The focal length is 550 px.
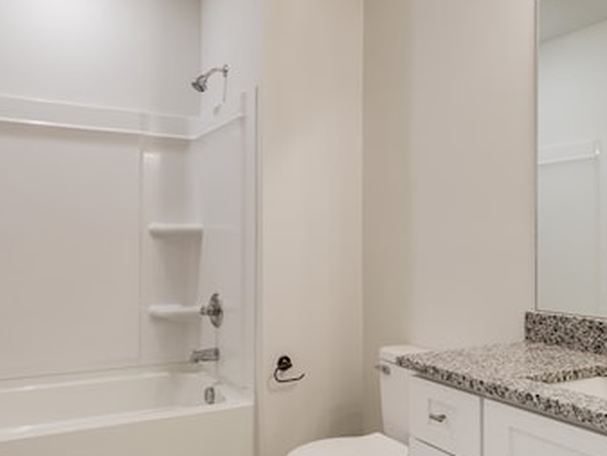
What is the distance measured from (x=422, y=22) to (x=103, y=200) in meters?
1.86

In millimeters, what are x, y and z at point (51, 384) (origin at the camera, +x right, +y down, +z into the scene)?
(-1306, 811, 2757)

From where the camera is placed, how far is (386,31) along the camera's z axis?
2.64 m

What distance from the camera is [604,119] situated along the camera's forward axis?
170cm

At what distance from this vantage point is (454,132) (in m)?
2.24

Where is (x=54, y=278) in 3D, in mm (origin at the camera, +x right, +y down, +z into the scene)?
(-1315, 268, 2836)

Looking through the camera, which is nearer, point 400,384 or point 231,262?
point 400,384

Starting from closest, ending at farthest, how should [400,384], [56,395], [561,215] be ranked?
[561,215]
[400,384]
[56,395]

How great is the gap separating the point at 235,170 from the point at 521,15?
141 centimetres

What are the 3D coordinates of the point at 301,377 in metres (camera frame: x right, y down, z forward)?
(-0.01, 0.71, 2.57)

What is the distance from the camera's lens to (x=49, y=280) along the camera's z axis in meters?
2.82

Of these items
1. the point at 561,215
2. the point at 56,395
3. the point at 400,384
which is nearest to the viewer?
the point at 561,215

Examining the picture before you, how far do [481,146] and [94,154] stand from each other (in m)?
2.01

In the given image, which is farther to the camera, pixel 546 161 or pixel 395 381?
pixel 395 381

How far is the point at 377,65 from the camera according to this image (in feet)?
8.84

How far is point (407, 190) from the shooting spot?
2.47m

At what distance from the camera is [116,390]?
2.89 metres

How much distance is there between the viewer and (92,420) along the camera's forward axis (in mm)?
2234

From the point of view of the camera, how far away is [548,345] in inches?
71.4

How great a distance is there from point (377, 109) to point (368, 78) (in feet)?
0.60

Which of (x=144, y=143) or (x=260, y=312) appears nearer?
(x=260, y=312)

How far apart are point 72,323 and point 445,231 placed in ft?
6.47

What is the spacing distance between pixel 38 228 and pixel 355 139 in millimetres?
1700
